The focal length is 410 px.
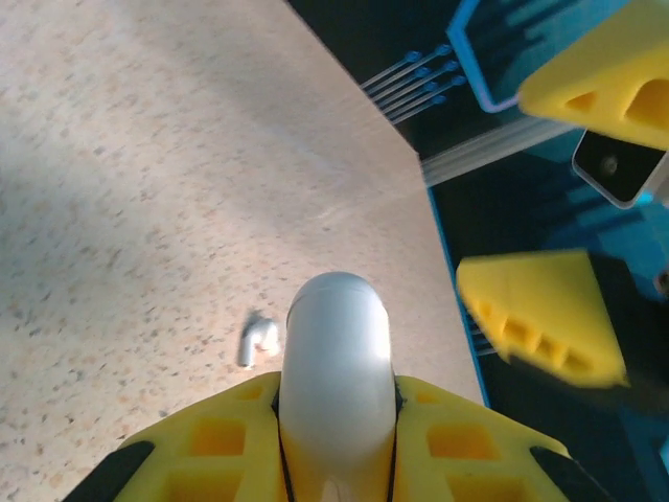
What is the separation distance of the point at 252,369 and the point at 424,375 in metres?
0.27

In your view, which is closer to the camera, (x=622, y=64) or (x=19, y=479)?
(x=622, y=64)

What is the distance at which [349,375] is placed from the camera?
0.217ft

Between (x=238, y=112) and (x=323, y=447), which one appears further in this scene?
(x=238, y=112)

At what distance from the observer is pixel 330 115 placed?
46.5 cm

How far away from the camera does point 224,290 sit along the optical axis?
0.23 m

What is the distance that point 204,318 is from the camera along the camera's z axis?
21.4 centimetres

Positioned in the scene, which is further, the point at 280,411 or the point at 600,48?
the point at 600,48

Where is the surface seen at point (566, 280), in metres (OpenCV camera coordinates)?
(0.093, 0.012, 0.163)

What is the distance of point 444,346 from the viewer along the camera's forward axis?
54.3cm

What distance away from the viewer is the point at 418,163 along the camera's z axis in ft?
2.52

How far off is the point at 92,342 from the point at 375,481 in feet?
0.46

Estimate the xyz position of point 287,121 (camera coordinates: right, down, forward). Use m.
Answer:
(-0.042, -0.116, 0.368)

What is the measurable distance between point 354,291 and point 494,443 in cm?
3.6

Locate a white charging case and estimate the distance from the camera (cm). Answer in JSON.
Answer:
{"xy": [335, 366], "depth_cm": 6.7}

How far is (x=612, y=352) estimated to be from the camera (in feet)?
0.47

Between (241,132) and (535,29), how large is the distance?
1.586 feet

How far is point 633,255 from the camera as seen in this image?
61.9cm
